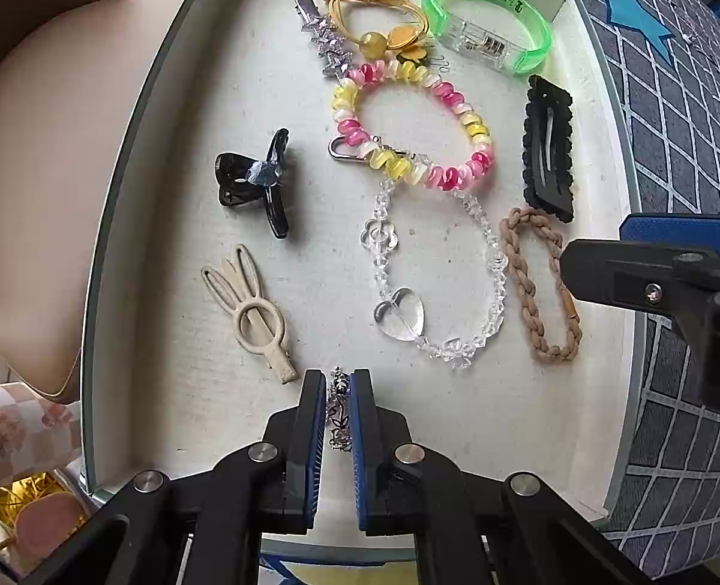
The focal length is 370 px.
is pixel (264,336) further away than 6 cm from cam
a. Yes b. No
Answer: a
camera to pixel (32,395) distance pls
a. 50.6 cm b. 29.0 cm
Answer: a
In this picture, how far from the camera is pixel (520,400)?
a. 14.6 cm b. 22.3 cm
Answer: a
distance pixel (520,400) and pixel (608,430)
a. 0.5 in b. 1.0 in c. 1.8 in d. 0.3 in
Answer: c
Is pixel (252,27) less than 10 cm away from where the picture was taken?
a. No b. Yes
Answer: a
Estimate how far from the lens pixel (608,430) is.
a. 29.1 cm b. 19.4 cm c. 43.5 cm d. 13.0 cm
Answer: d
